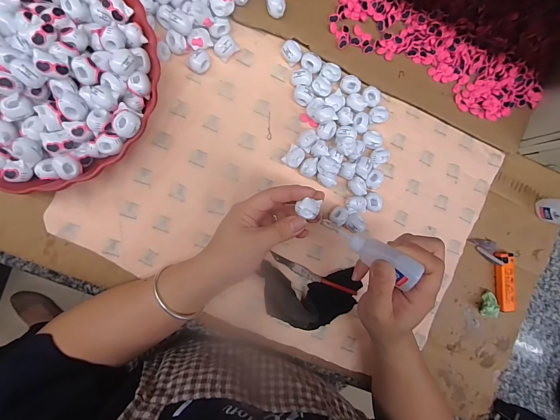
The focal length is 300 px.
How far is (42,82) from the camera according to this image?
27.7 centimetres

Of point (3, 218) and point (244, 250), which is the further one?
point (3, 218)

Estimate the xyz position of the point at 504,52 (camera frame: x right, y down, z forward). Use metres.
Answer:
(0.283, -0.198, 0.377)

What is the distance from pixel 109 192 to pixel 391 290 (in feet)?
1.01

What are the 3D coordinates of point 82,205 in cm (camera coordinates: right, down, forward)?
(-21.8, -0.5, 33.1)

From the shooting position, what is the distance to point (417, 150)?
1.300 feet

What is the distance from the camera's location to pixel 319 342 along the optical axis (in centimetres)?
37.5

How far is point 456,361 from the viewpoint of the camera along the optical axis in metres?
0.41

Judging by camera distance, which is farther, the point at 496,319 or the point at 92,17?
the point at 496,319

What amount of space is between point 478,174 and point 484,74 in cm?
12.7

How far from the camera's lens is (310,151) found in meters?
0.36

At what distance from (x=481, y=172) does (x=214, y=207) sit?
35.8cm

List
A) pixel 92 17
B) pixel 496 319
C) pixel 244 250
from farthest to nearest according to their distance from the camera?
pixel 496 319, pixel 92 17, pixel 244 250

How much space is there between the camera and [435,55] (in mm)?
374

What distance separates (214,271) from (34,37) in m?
0.26

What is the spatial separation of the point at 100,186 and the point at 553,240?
602 mm

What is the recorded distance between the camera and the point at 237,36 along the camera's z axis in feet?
1.17

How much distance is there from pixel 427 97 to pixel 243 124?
23.8cm

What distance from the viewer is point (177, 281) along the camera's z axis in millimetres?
288

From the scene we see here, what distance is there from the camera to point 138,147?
0.34 m

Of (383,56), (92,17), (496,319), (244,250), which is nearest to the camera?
(244,250)

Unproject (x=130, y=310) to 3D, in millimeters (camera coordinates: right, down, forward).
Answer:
(-163, 109, 328)
